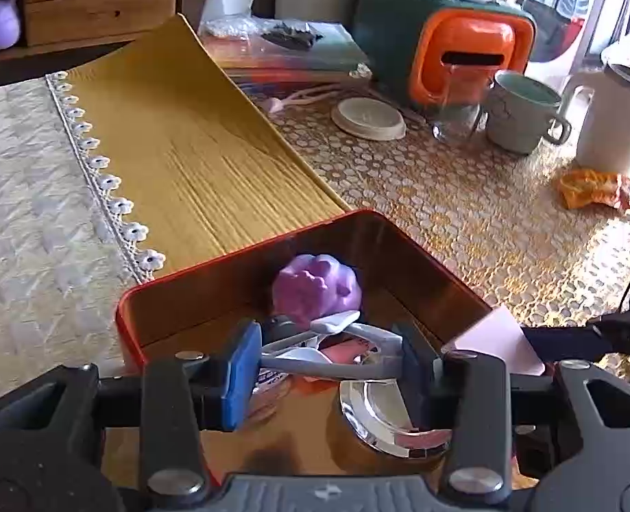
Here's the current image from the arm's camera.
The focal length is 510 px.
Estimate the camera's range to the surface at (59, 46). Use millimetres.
approx. 1363 millimetres
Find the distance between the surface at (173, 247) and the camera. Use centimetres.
approx. 37.4 centimetres
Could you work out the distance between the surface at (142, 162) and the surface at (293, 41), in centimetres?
approx. 24.4 centimetres
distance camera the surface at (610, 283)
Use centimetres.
approx. 41.5 centimetres
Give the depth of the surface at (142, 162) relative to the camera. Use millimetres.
approx. 444 millimetres
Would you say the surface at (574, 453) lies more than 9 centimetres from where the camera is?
no
